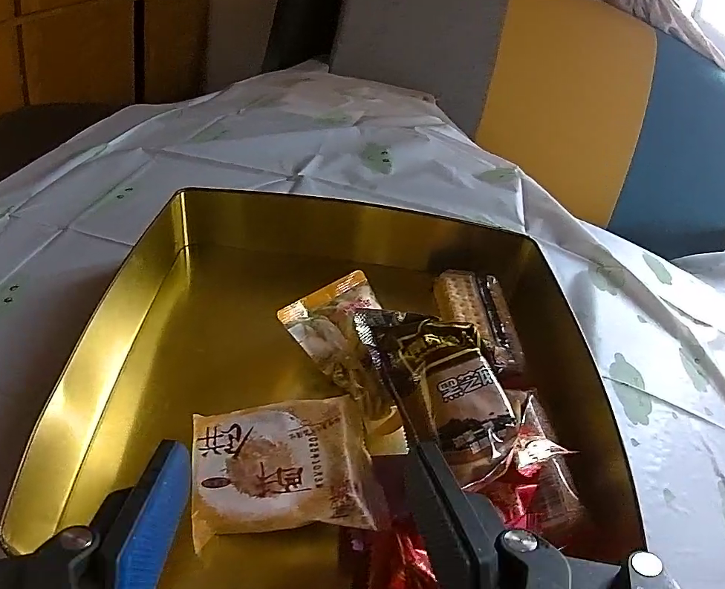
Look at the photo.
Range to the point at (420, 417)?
7.7 inches

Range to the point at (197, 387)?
9.5 inches

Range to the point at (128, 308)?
9.5 inches

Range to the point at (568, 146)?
37.2 inches

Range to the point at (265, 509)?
6.4 inches

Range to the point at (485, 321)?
11.9 inches

